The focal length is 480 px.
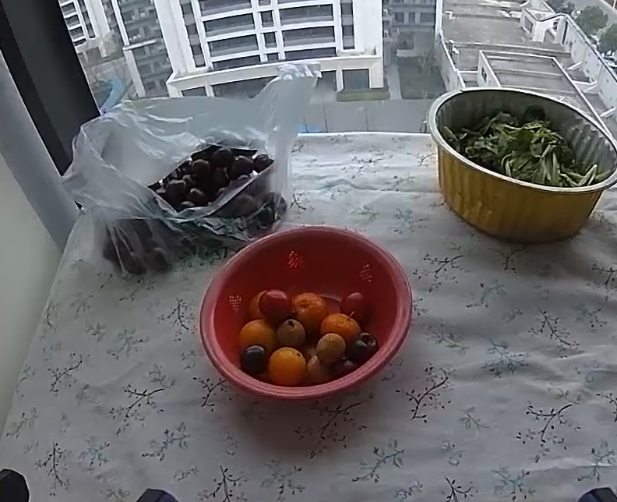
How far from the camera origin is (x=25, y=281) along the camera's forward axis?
26.07 inches

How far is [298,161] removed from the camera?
0.69 metres

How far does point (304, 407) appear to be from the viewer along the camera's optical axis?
424 millimetres

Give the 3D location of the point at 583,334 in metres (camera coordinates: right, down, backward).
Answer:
(0.285, 0.077, -0.434)

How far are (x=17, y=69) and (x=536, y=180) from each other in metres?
0.73

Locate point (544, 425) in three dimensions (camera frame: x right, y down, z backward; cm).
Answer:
(21.5, 15.3, -37.5)

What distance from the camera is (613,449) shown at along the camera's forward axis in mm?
344

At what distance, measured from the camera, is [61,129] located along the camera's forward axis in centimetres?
67.7

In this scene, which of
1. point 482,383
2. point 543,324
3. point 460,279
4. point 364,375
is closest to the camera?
point 364,375

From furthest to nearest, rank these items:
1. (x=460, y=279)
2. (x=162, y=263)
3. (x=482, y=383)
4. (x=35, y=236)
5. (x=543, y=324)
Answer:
(x=35, y=236), (x=162, y=263), (x=460, y=279), (x=543, y=324), (x=482, y=383)

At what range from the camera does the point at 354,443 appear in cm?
39.3

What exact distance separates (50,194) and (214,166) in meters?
0.34

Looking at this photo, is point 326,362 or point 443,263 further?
point 443,263

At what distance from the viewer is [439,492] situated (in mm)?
346

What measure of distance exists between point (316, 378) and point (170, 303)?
0.21 meters

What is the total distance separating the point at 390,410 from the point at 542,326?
18.7 centimetres

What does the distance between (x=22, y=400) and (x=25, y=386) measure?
1.9 centimetres

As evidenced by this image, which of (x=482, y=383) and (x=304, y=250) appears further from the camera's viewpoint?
(x=304, y=250)

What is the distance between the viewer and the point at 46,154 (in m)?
0.72

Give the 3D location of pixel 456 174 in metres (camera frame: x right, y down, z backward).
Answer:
(0.166, -0.091, -0.526)

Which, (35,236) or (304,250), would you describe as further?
(35,236)

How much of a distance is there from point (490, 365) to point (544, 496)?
13.8 cm

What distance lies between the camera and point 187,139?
1.876 ft
